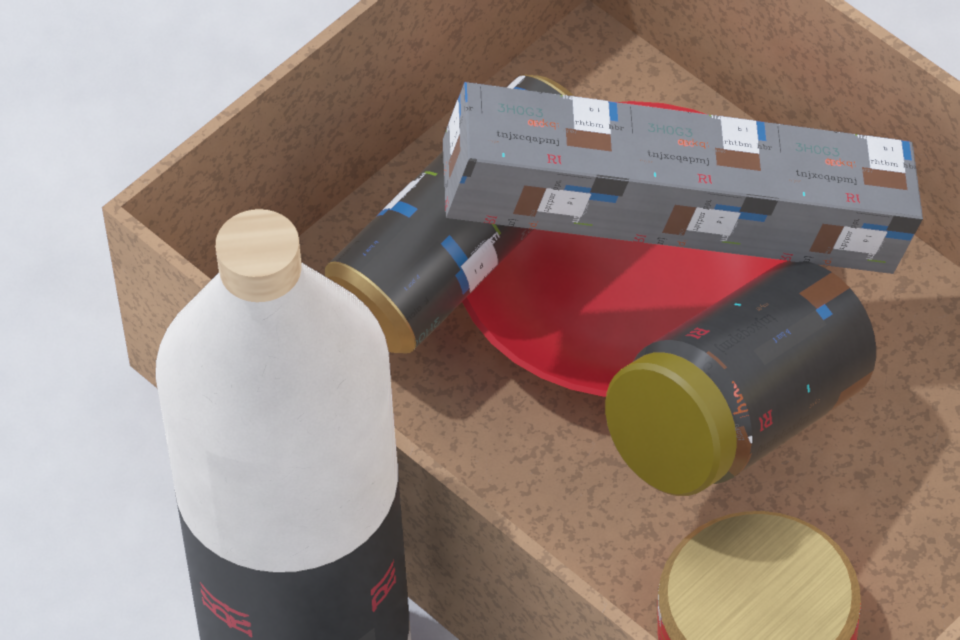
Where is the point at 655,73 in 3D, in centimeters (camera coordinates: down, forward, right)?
(-11.6, 182.8, 8.3)

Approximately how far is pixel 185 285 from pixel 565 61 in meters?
0.282

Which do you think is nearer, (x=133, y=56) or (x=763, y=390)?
(x=763, y=390)

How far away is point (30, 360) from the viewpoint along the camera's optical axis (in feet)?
5.730

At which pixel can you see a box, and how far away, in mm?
[679,179], 1619 mm

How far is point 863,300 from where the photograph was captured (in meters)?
1.750

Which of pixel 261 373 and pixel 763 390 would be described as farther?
pixel 763 390

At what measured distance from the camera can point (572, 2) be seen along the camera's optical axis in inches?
72.69

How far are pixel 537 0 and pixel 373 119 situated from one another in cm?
10.9

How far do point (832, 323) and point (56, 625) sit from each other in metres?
0.357

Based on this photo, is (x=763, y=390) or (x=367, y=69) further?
(x=367, y=69)

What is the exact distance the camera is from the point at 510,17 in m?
1.808

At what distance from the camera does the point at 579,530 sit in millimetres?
1684

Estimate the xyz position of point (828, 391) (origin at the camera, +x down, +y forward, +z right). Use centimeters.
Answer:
(3.0, 163.3, 14.7)

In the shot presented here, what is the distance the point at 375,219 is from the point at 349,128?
3.02 inches

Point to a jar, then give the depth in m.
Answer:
(740, 378), 1.593 m

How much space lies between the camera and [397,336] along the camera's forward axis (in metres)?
1.677

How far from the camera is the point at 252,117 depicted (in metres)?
1.684

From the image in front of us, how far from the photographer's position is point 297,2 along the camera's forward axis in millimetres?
1862
